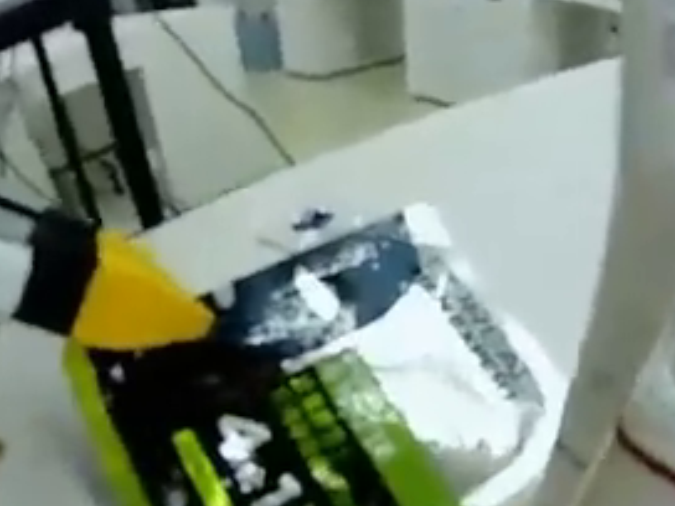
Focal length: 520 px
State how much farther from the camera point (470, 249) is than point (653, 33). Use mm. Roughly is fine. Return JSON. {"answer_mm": 204}
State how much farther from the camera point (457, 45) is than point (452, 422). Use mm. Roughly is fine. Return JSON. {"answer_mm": 2214}
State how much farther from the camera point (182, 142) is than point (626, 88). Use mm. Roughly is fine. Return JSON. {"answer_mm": 1729}
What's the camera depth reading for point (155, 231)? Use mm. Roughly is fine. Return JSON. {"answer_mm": 321}
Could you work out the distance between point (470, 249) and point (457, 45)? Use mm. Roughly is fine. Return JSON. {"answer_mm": 2387}
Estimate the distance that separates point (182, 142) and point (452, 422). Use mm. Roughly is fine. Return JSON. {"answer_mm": 1817}
